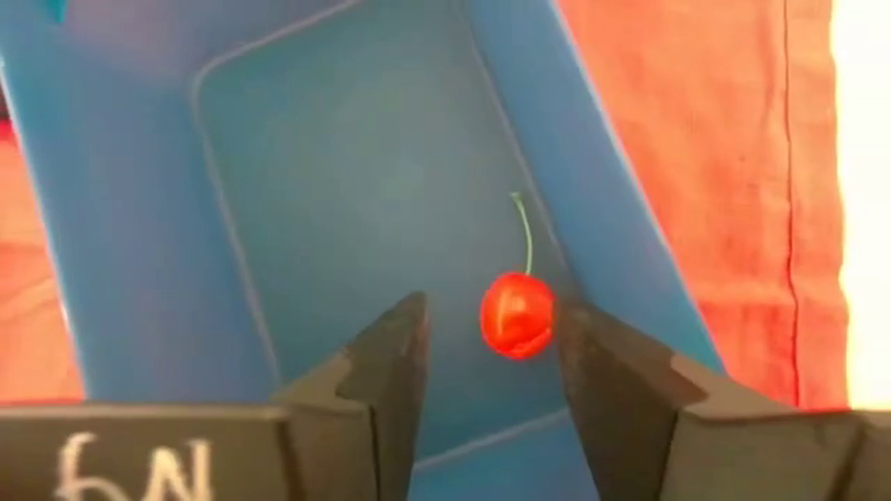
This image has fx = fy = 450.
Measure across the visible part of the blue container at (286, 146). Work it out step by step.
Real size: about 13.9 cm
Edge pixels: (52, 250), (666, 250)
Size in pixels = 666 - 52 = 614 px
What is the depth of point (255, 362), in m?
0.156
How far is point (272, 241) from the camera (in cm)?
16.9
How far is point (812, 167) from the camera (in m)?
0.152
